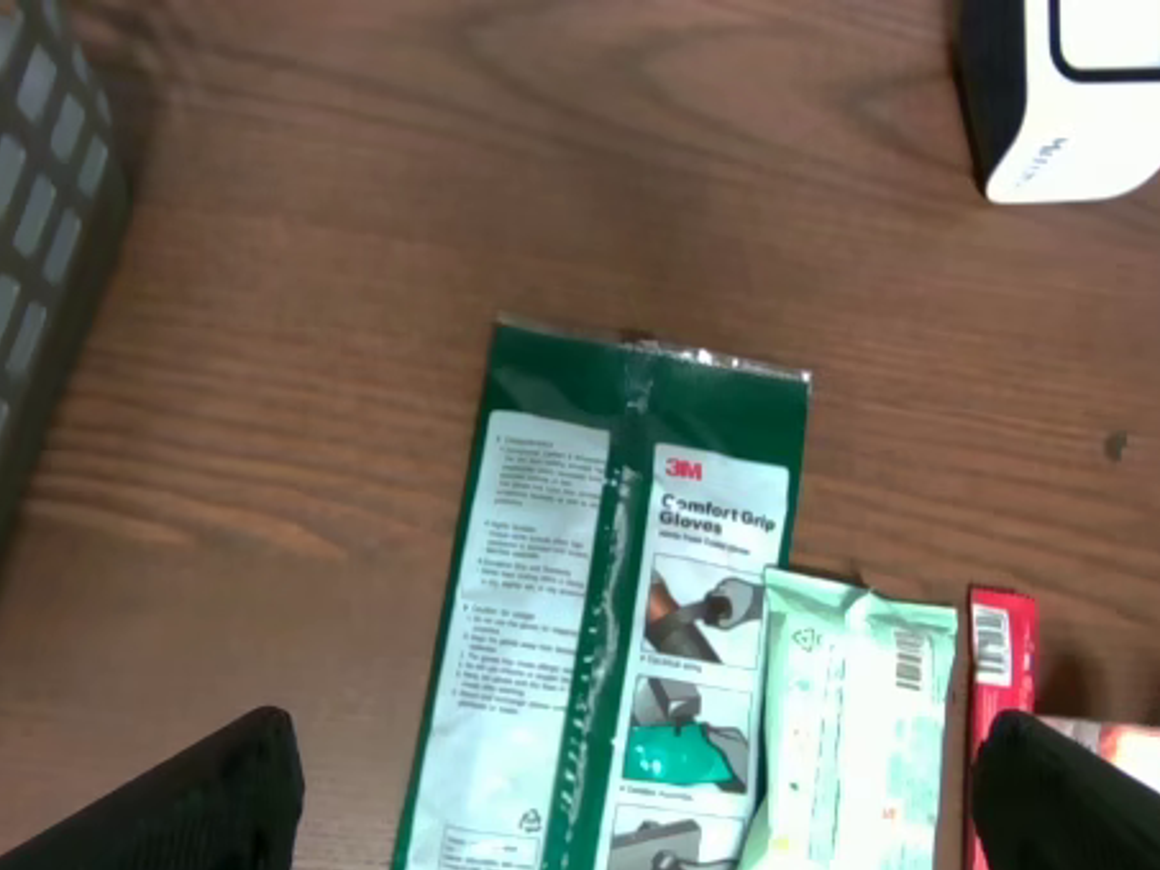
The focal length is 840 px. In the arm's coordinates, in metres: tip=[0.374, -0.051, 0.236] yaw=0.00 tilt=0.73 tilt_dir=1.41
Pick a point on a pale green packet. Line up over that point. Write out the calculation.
Pale green packet: at (861, 648)
Spot straight below the gripper: (536, 704)
Gap right in the picture ≈ 0.127 m
Gap up in the picture ≈ 0.023 m
Picture right, in the arm's axes = (cos(yaw), sin(yaw)) = (cos(0.00), sin(0.00)) = (1.000, 0.000)
Picture up, in the arm's axes = (-sin(yaw), cos(yaw)) = (0.000, 1.000)
Move = gap right × picture right + gap up × picture up = 0.127 × (1.000, 0.000) + 0.023 × (0.000, 1.000) = (0.127, 0.023) m
Target = tip + move = (0.374, -0.051) + (0.127, 0.023) = (0.501, -0.028) m
Distance to move = √(0.127² + 0.023²) = 0.129 m
Already lined up (within 0.02 m)? 0.129 ≥ 0.02, so no
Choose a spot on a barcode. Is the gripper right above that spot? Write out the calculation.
Barcode: at (992, 625)
Spot straight below the gripper: (536, 704)
Gap right in the picture ≈ 0.192 m
Gap up in the picture ≈ 0.034 m
Picture right, in the arm's axes = (cos(yaw), sin(yaw)) = (cos(0.00), sin(0.00)) = (1.000, 0.000)
Picture up, in the arm's axes = (-sin(yaw), cos(yaw)) = (0.000, 1.000)
Move = gap right × picture right + gap up × picture up = 0.192 × (1.000, 0.000) + 0.034 × (0.000, 1.000) = (0.192, 0.034) m
Target = tip + move = (0.374, -0.051) + (0.192, 0.034) = (0.566, -0.017) m
Distance to move = √(0.192² + 0.034²) = 0.195 m
Lined up (within 0.02 m)? 0.195 ≥ 0.02, so no
